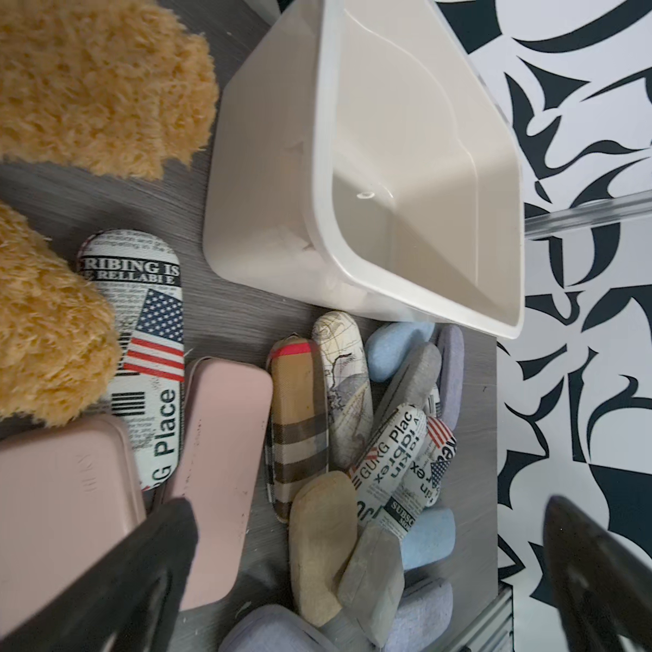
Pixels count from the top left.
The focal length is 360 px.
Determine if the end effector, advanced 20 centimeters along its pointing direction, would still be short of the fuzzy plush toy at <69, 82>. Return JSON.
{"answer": false}
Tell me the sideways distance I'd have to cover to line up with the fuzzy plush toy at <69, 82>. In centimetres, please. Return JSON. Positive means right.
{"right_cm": -11.5}
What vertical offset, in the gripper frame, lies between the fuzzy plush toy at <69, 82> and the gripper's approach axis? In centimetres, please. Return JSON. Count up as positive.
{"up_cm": 9.9}
